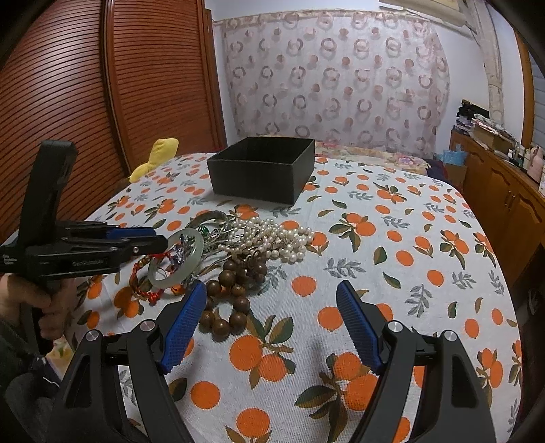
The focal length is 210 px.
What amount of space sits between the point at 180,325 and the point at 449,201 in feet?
1.30

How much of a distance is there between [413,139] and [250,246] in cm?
219.8

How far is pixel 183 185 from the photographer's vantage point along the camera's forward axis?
355 mm

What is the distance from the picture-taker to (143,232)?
0.20m

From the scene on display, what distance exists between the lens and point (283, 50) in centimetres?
151.2

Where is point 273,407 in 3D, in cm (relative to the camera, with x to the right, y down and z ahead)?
(0.1, 11.2, 9.7)

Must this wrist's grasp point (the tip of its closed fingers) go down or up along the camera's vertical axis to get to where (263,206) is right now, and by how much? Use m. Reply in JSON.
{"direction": "up", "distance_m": 0.068}

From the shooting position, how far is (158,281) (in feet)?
0.56

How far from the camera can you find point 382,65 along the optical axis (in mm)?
1293

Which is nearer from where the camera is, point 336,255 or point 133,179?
point 336,255

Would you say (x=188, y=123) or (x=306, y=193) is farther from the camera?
(x=188, y=123)

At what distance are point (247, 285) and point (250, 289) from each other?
0.01 m

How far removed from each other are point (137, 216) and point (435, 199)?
0.49 m

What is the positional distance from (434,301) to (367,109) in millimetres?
2093

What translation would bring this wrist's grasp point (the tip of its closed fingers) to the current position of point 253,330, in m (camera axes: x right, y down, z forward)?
(-0.015, 0.039, 0.016)

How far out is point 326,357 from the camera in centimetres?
12.3

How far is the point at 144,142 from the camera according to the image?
2.637 ft

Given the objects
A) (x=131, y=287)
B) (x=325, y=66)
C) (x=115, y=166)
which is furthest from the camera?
(x=325, y=66)

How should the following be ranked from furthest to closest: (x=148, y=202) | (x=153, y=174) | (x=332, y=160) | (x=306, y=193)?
1. (x=153, y=174)
2. (x=332, y=160)
3. (x=148, y=202)
4. (x=306, y=193)

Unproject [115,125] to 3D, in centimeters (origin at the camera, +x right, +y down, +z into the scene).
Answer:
(-67.2, -45.1, 63.6)

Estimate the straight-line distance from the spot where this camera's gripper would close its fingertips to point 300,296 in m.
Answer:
0.05

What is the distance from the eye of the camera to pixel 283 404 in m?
0.10

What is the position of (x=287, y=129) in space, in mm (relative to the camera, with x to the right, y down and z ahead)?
(174, -1073, 2064)

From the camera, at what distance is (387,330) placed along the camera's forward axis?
0.220ft

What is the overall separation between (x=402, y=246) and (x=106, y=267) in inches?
10.82

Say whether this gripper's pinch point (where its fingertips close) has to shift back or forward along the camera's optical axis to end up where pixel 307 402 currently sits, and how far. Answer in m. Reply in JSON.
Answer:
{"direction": "back", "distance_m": 0.031}

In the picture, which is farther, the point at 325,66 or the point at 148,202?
the point at 325,66
